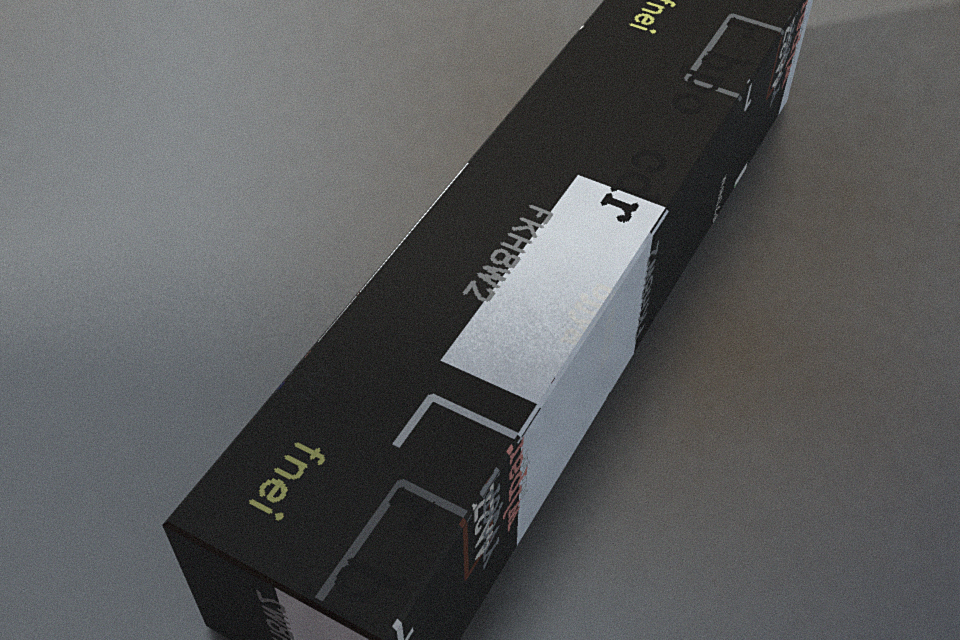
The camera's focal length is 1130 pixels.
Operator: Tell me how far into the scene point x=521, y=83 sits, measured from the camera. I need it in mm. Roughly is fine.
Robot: 330 mm
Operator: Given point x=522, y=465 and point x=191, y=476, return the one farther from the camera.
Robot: point x=191, y=476
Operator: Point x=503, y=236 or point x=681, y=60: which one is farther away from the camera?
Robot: point x=681, y=60
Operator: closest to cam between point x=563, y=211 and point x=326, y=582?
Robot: point x=326, y=582
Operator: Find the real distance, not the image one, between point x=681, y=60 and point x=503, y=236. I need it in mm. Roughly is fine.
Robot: 73 mm
